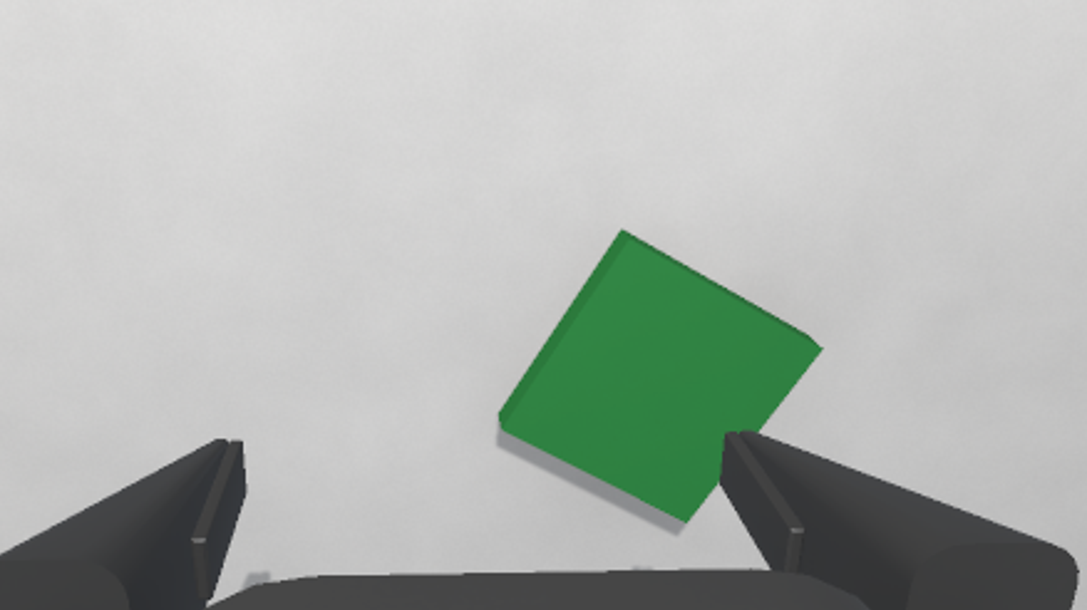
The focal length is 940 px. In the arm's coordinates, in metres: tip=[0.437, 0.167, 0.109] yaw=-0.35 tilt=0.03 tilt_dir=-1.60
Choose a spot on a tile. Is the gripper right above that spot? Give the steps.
Tile: at (656, 378)
Going straight down, the gripper lands at: (463, 329)
Offset right in the image: about 0.042 m
Offset up in the image: about -0.009 m
Image right, in the arm's axes = (cos(yaw), sin(yaw)) = (cos(-0.35), sin(-0.35)) = (0.939, -0.343)
Image up, in the arm's axes = (-sin(yaw), cos(yaw)) = (0.343, 0.939)
Move = offset right * image right + offset up * image up = 0.042 * (0.939, -0.343) + (-0.009) * (0.343, 0.939) = (0.036, -0.023) m
Target = tip + move = (0.437, 0.167) + (0.036, -0.023) = (0.473, 0.144) m
Length of the move = sqrt(0.036^2 + (-0.023)^2) = 0.043 m
Lined up (within 0.02 m)? 0.043 >= 0.02, so no
